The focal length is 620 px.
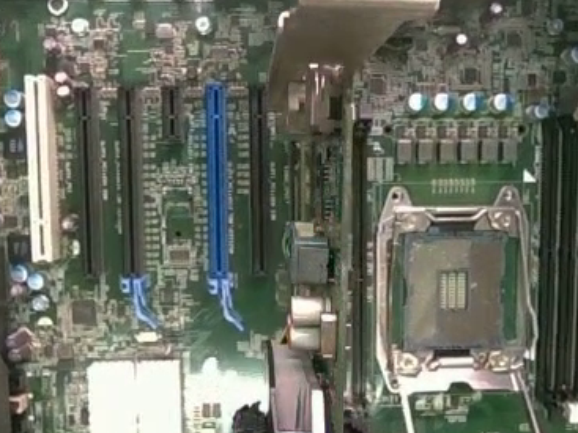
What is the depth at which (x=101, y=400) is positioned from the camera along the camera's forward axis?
0.979 ft

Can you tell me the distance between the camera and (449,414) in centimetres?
31.6

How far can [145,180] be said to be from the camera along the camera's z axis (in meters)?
0.30

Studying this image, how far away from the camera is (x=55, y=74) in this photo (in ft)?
0.96

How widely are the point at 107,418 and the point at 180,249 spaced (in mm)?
91

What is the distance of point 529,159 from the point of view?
31.1cm

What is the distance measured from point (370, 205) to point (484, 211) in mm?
56

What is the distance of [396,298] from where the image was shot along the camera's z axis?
30.9cm

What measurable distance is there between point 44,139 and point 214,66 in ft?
0.28

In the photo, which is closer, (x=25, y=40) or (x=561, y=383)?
(x=25, y=40)

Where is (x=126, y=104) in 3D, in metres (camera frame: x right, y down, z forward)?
(-0.076, -0.052, 0.290)

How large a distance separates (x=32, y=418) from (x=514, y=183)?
0.876ft

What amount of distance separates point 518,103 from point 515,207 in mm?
51

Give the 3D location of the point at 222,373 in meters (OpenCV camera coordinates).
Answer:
(-0.033, 0.079, 0.306)

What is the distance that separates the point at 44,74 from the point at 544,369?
28.5cm

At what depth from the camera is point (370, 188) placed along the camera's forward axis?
0.31m

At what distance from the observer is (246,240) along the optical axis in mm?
302

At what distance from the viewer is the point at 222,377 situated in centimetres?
30.6

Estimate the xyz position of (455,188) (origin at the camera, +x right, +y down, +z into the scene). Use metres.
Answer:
(0.082, -0.014, 0.309)
